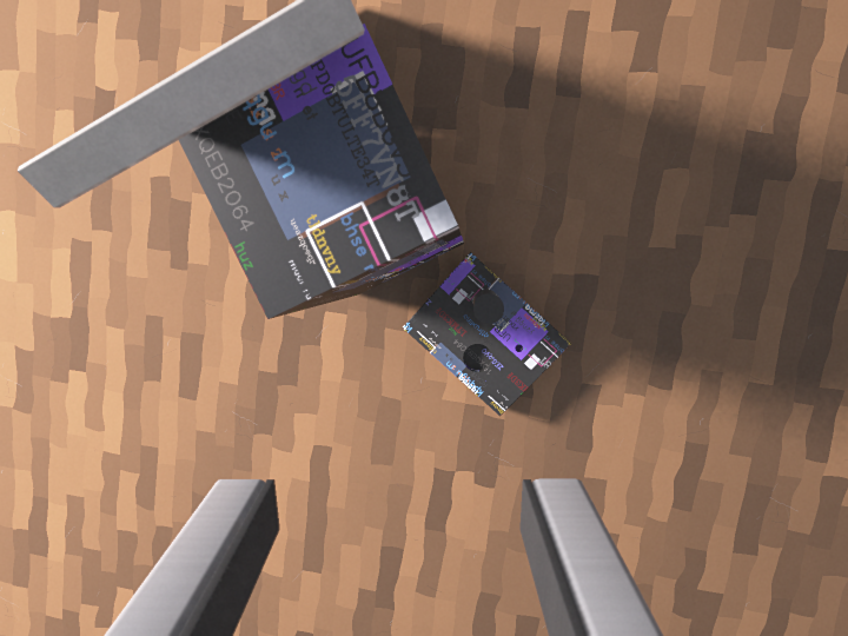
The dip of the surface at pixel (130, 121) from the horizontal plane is 30 deg.
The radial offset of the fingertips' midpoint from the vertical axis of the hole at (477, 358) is 2 centimeters.
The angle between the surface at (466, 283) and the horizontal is 0 deg.
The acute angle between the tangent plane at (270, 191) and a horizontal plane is 0 deg.
